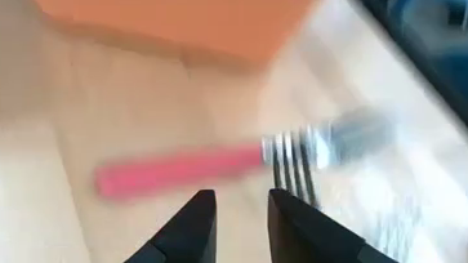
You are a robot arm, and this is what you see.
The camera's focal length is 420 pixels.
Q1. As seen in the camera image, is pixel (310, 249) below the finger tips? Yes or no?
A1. yes

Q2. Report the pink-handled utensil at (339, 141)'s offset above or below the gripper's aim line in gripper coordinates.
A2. down: 0.045 m

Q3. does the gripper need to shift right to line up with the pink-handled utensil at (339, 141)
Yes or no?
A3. yes

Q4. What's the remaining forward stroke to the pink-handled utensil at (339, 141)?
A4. 0.166 m

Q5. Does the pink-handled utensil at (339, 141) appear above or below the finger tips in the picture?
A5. above

